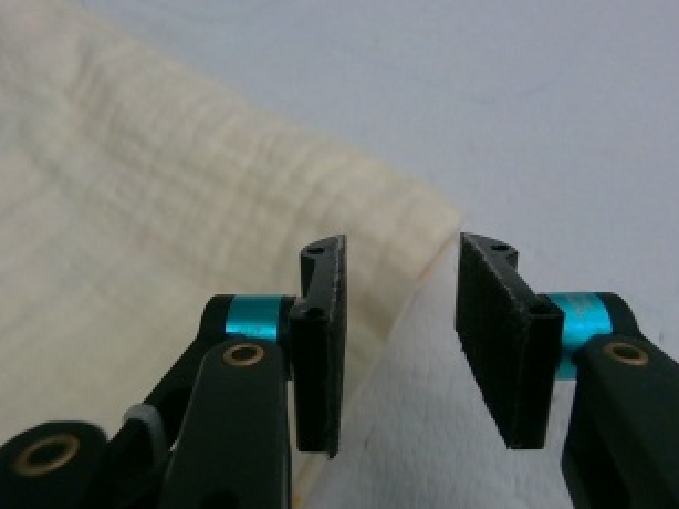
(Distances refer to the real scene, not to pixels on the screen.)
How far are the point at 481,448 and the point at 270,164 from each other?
11.9 cm

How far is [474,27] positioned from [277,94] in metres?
0.101

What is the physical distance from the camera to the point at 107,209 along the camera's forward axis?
170 millimetres

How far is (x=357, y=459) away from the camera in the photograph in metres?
0.122

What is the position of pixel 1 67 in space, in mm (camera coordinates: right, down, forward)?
(-151, -83, 218)

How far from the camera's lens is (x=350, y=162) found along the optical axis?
0.588ft

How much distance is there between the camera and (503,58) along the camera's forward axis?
213 millimetres

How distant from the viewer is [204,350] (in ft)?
0.252

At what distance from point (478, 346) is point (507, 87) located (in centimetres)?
14.7

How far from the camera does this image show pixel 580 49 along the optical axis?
21.5 centimetres

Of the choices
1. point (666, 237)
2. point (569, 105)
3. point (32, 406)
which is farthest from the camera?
point (569, 105)

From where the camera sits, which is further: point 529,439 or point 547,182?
point 547,182

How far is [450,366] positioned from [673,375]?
0.249 ft

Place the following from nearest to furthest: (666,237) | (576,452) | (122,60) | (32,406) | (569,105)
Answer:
(576,452) < (32,406) < (666,237) < (569,105) < (122,60)

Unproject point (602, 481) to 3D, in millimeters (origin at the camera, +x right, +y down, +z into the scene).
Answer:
(35, 30, 63)

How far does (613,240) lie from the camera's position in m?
0.157

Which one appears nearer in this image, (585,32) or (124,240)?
(124,240)

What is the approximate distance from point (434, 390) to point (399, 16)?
0.604 ft

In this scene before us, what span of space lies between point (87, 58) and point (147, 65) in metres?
0.029

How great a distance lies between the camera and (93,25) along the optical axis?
0.235 metres

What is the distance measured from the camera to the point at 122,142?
0.619ft

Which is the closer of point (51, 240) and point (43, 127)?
point (51, 240)

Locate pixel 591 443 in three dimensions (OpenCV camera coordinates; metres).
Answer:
(0.035, 0.026, 0.065)
